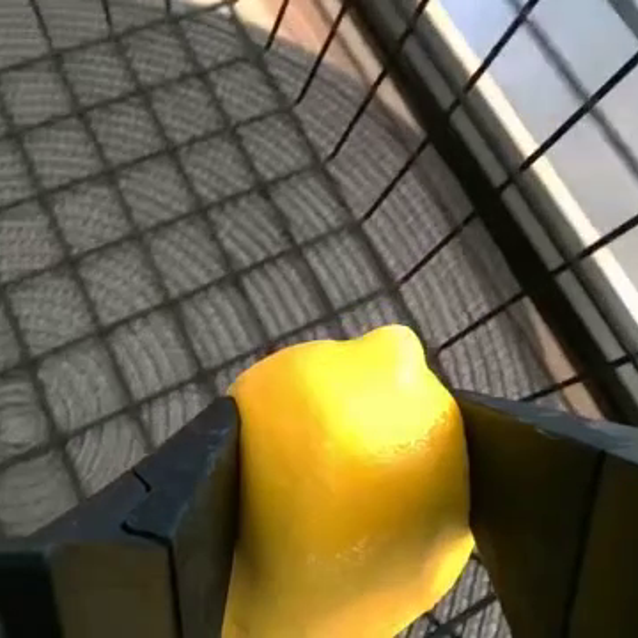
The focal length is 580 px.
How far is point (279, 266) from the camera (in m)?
0.213
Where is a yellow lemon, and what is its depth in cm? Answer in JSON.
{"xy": [355, 543], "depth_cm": 8.7}
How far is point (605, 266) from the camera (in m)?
0.220
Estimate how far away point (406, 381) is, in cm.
9.6
